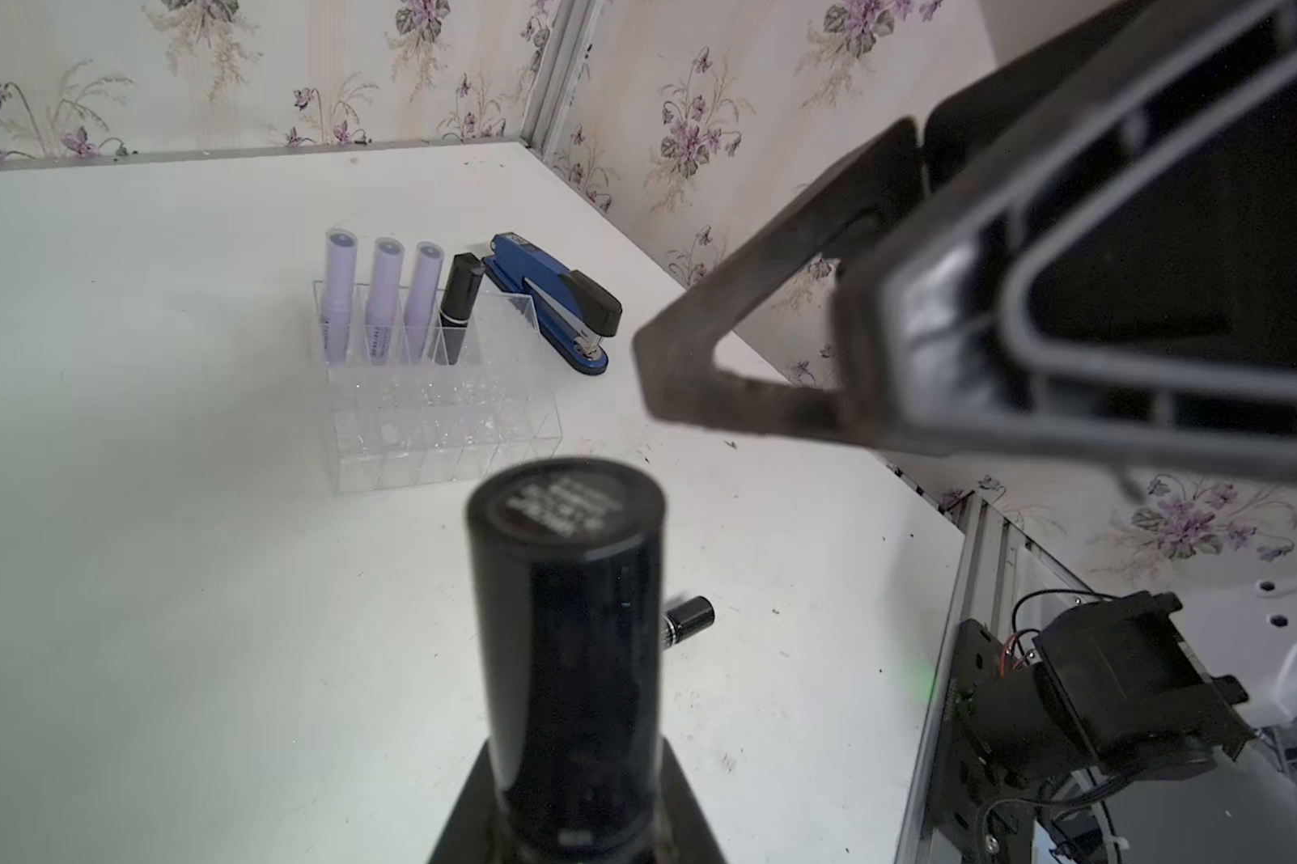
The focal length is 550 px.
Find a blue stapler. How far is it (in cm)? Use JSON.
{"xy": [576, 308], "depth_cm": 47.3}
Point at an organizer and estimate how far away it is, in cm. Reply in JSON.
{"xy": [425, 420], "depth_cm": 38.7}
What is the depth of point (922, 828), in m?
0.35
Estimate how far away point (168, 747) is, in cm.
23.0
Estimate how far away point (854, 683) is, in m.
0.40
